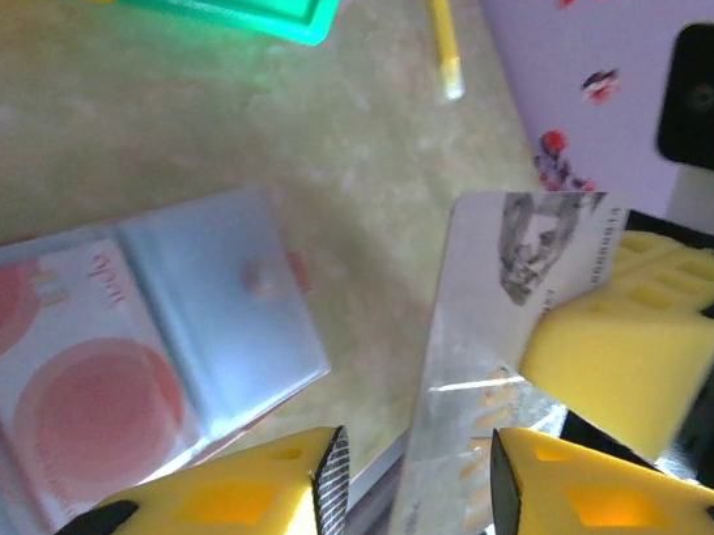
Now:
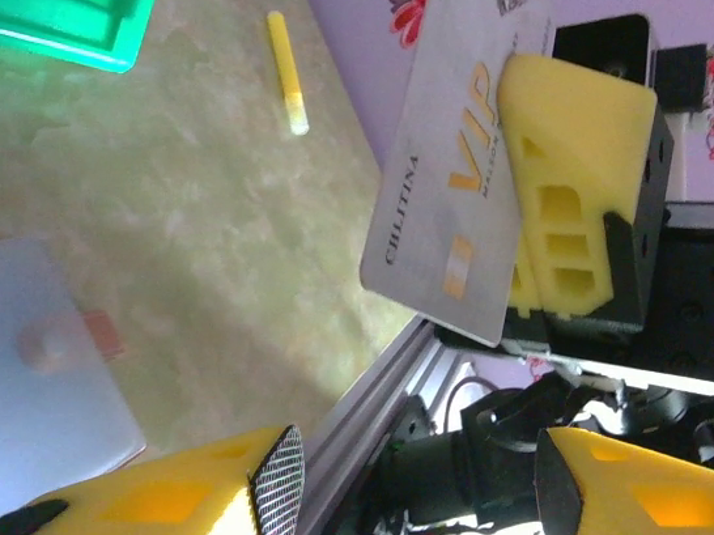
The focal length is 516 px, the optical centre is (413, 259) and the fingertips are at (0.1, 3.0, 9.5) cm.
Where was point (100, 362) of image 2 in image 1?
[297, 296]
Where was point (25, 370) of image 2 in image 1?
[245, 297]
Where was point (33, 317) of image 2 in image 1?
[251, 254]
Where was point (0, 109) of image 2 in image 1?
[227, 78]
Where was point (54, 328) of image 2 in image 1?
[265, 265]
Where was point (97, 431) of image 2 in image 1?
[291, 354]
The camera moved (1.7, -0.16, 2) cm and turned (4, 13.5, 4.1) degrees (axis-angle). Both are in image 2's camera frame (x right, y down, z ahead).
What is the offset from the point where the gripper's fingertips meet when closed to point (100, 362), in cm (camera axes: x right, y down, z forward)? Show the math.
In image 1: (297, 296)
Lens distortion: small
Without the rotation = (297, 296) rotated by (-4, -13.5, -4.1) degrees = (163, 351)
Disparity in x = 163 - 100 = 63 px
Pixels from centre = 163 - 413 = -250 px
Depth = (focal length * move right - pixels from centre * move ahead) / disparity = (516 * 1.7 - (-250) * 2) / 63 = (877.2 - (-500)) / 63 = 1377.2 / 63 = 21.9 cm
Right of the camera: about -13.5 cm
Down from the camera: about 4.4 cm
Offset = (right, down, depth) - fingertips = (-13.5, 4.4, 21.9) - (0.1, 3.0, 9.5) = (-13.6, 1.4, 12.4) cm
Between the fingers? no
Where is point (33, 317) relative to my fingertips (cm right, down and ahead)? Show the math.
In image 1: (251, 254)
Lens distortion: small
Without the rotation = (251, 254) rotated by (-4, -13.5, -4.1) degrees = (105, 309)
Disparity in x = 105 - 33 = 72 px
Pixels from centre = 105 - 413 = -308 px
Depth = (focal length * move right - pixels from centre * move ahead) / disparity = (516 * 1.7 - (-308) * 2) / 72 = (877.2 - (-616)) / 72 = 1493.2 / 72 = 20.7 cm
Right of the camera: about -15.5 cm
Down from the camera: about 2.3 cm
Offset = (right, down, depth) - fingertips = (-15.5, 2.3, 20.7) - (0.1, 3.0, 9.5) = (-15.6, -0.7, 11.2) cm
Between the fingers? no
